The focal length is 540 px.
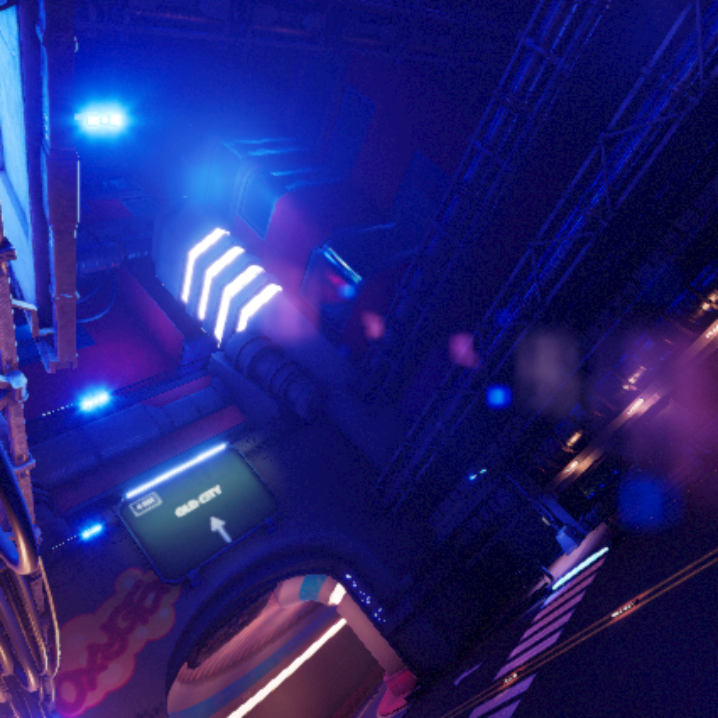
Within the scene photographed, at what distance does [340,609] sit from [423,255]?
28.4m

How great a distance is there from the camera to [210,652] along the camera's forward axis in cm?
3805

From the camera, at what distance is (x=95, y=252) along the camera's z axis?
51375 mm

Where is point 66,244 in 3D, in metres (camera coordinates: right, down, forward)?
(-3.87, -1.56, 7.63)

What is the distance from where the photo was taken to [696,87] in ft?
56.7

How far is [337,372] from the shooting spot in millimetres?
41039

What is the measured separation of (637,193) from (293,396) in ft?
80.2

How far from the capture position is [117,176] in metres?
62.6

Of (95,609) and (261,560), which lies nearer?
(95,609)

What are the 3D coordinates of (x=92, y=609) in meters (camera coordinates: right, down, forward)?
(-12.80, 12.11, 28.42)

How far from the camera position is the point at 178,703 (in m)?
40.7

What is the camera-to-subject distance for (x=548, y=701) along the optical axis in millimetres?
14590

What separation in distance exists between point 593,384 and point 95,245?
45.6 metres

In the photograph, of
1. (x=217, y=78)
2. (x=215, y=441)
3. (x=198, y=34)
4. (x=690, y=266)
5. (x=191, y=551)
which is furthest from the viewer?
(x=217, y=78)

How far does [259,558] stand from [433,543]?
11087 millimetres

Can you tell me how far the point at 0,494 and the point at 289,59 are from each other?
6845cm

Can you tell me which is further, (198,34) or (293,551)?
(293,551)

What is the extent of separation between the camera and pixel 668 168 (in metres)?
19.0

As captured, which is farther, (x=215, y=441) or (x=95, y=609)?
(x=215, y=441)

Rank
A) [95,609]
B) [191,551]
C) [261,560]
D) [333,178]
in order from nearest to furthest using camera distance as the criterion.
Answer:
[95,609]
[191,551]
[261,560]
[333,178]

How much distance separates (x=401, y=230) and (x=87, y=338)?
30632 millimetres

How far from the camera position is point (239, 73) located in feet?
206

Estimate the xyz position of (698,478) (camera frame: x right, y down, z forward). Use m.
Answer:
(12.23, 4.29, 18.45)
